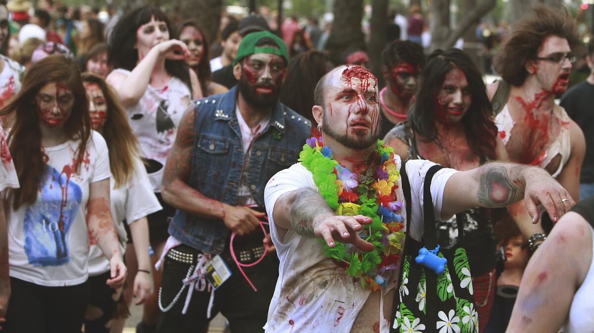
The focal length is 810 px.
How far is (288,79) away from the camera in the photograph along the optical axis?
6.15 metres

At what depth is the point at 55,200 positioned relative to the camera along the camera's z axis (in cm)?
443

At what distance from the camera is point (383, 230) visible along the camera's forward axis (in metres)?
3.22

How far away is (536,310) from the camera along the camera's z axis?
243 cm

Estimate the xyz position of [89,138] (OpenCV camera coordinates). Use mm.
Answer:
(-1198, -160, 4676)

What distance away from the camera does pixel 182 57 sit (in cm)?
610

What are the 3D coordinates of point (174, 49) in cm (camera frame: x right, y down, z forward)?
(-91, -87, 606)

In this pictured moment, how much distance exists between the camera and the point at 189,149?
478cm

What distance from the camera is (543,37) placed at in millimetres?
5473

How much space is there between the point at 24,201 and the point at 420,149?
2188 mm

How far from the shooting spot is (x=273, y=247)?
4574 mm

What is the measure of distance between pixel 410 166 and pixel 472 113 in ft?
5.07

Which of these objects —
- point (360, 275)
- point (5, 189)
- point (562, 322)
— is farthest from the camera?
point (5, 189)

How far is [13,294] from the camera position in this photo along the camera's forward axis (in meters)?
4.34

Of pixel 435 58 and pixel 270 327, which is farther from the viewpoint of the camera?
pixel 435 58

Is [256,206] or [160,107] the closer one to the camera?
[256,206]

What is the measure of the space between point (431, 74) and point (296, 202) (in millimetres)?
2105

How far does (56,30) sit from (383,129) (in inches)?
533

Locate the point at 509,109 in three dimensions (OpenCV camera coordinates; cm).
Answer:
(143, -39, 545)

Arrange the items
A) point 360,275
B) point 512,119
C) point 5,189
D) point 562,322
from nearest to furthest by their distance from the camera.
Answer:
point 562,322, point 360,275, point 5,189, point 512,119

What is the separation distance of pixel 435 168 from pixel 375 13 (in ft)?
29.1

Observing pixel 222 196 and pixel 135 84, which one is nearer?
pixel 222 196

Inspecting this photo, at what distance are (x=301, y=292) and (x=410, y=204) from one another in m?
0.57
